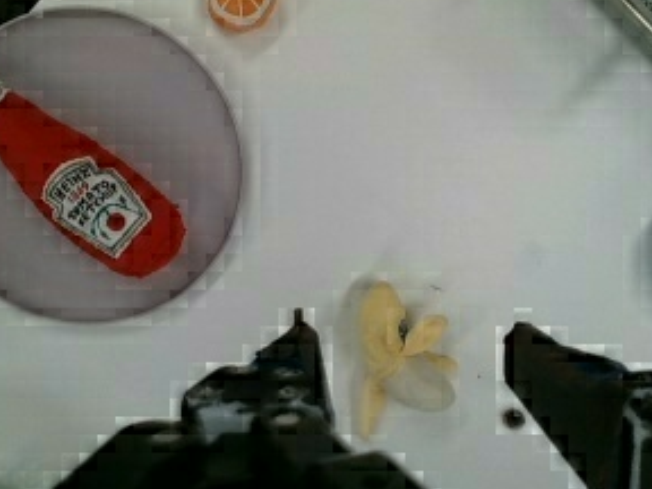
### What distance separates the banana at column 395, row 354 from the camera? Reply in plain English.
That's 562 mm.

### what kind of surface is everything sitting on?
a plain white surface

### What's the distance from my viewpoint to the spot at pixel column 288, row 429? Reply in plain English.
About 108 mm.

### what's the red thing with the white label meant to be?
a heinz tomato ketchup bottle

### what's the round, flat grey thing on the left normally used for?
serving or holding food

